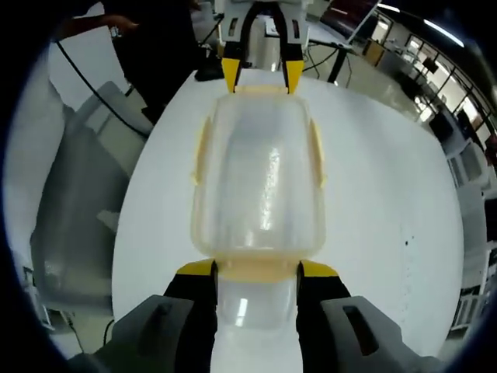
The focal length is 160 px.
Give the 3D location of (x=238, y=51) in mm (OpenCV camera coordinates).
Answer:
(-17, -148, 130)

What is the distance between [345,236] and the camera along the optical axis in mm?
236

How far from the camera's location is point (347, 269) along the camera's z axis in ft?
0.702

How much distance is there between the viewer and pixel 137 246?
0.214 m

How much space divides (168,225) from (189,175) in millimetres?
93

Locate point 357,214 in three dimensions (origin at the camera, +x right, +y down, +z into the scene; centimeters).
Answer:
(18.4, 4.6, 25.1)

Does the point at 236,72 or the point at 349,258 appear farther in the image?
the point at 349,258

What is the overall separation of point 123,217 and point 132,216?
0.076ft

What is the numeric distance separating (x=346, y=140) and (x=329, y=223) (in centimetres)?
20.2

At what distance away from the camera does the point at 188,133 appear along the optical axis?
304mm

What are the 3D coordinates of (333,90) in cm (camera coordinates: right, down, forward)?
(25.0, -30.9, 40.6)

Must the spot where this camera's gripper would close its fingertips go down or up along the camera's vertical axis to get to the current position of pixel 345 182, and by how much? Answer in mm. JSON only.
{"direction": "up", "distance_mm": 68}

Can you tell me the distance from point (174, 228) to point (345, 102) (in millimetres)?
532

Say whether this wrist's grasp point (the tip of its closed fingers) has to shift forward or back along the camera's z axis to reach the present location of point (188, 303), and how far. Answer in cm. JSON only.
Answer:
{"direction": "back", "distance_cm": 7.2}

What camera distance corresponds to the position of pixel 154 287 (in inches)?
7.49

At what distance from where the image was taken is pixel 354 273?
0.211m

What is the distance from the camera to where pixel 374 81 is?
2053 mm

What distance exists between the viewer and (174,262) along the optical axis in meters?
0.210

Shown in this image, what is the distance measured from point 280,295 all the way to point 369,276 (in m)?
0.164

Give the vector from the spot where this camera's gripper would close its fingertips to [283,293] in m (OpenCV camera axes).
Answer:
(0.031, 0.095, 0.073)

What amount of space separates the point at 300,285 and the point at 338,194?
0.225 metres

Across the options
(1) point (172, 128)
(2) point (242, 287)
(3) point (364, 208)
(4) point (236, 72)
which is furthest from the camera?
(1) point (172, 128)

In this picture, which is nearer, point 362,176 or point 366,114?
point 362,176

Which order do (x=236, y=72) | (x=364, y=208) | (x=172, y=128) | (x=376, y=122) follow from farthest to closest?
(x=376, y=122) > (x=172, y=128) > (x=364, y=208) > (x=236, y=72)

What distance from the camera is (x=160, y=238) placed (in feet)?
0.730

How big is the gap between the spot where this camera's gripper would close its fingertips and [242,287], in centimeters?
11.5
